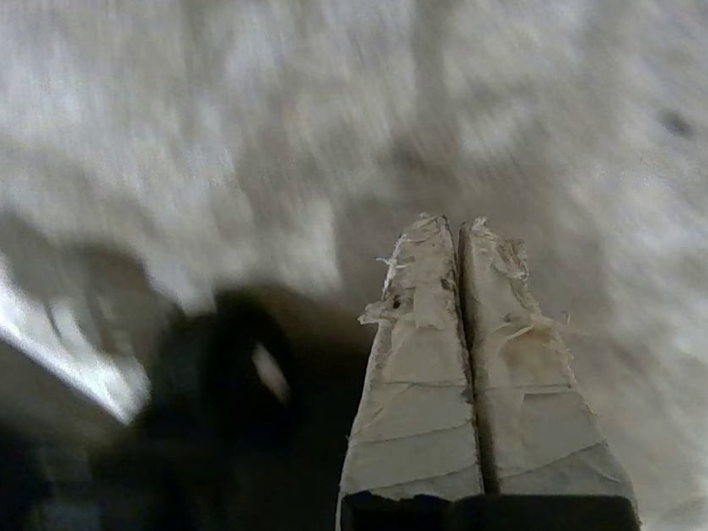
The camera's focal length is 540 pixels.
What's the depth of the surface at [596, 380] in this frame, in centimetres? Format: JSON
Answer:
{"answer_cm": 46.9}
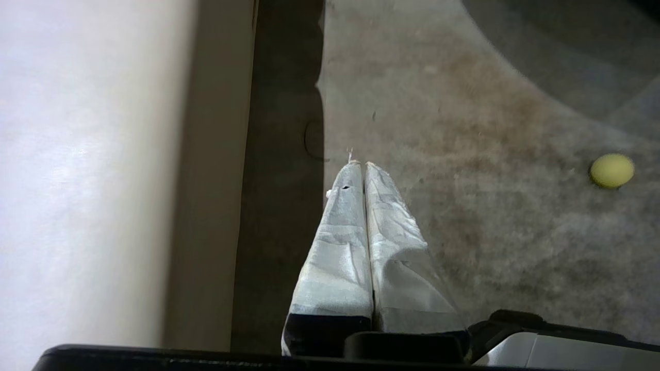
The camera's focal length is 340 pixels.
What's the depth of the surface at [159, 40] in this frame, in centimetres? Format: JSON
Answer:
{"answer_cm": 25.1}
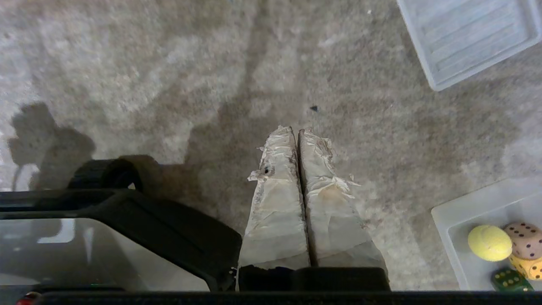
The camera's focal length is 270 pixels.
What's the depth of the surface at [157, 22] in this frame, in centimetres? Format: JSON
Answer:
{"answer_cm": 47.1}
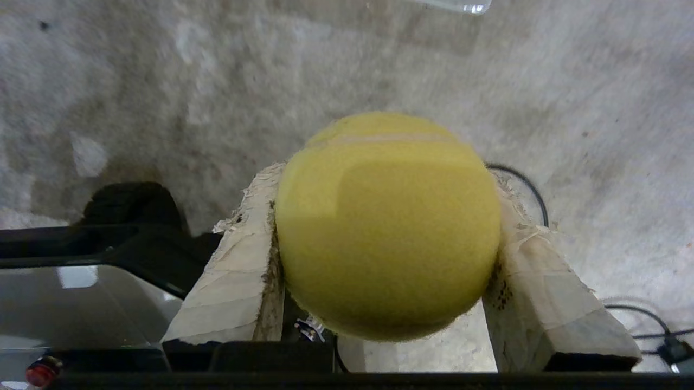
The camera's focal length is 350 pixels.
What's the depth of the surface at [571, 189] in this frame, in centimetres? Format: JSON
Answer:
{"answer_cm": 50.6}
